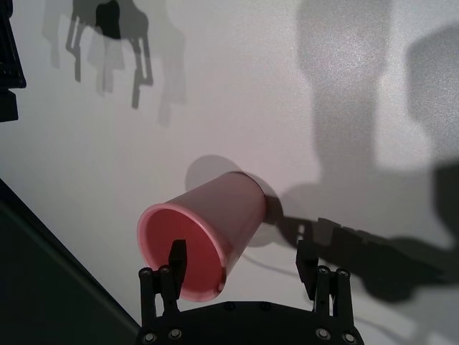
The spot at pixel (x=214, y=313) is 0.123 meters above the work surface.
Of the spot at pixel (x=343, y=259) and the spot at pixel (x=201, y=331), the spot at pixel (x=201, y=331) is higher.
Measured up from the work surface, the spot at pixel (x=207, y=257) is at 0.056 meters.
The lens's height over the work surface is 0.192 meters.
